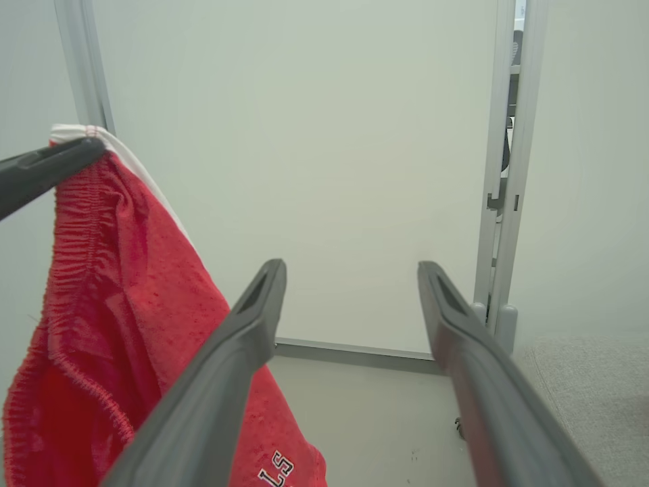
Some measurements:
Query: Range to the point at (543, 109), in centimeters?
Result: around 62.5 cm
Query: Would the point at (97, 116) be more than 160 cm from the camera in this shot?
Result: no
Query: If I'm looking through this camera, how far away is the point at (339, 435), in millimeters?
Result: around 719 mm
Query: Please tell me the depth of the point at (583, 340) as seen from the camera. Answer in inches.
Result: around 17.3 in
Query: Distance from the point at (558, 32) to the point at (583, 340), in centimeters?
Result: around 55.5 cm
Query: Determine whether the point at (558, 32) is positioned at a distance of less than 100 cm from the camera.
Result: yes
